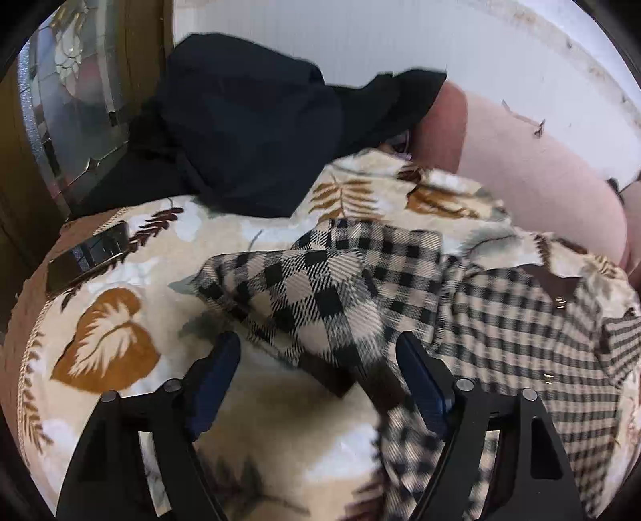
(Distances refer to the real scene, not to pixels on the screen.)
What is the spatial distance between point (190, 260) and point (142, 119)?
328mm

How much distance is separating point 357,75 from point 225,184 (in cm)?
57.4

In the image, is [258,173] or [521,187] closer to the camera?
[258,173]

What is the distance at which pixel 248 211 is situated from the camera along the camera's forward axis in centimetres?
28.5

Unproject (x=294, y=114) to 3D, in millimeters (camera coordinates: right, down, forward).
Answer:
(-31, -201, 276)

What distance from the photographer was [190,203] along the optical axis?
0.298 m

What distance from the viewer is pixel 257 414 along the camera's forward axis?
0.141 meters

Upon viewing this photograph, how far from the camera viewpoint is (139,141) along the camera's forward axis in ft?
1.025

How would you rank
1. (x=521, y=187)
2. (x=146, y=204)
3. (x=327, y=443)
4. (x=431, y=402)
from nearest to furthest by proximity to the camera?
(x=431, y=402) → (x=327, y=443) → (x=146, y=204) → (x=521, y=187)

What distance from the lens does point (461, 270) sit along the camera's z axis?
23.3 centimetres

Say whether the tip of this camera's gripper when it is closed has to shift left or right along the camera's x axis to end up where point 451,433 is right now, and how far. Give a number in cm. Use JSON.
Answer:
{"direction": "right", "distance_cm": 3.9}

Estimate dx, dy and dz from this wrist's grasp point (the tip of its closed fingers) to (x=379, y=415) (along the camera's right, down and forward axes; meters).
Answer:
(0.044, 0.070, 0.018)

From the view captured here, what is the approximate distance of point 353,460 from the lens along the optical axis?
0.125 metres

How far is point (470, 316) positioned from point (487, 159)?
0.364 metres

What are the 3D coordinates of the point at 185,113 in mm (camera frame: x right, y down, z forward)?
(-175, -203, 243)

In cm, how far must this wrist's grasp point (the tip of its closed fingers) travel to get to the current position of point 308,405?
6.3

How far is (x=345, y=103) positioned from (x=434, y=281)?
36.9cm

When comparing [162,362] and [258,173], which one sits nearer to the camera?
[162,362]

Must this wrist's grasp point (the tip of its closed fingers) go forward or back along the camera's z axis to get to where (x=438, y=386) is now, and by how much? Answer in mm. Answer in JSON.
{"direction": "back", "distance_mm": 62}

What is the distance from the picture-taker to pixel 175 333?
0.566 ft

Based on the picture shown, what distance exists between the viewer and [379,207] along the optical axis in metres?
0.318

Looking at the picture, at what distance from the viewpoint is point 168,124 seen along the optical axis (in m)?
0.250

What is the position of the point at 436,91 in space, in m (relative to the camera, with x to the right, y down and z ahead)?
(0.250, -0.373, 0.378)

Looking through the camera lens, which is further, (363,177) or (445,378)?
(363,177)

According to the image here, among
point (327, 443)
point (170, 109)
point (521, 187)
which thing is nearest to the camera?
point (327, 443)

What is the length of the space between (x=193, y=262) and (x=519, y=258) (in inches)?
18.13

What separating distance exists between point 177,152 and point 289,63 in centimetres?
21.7
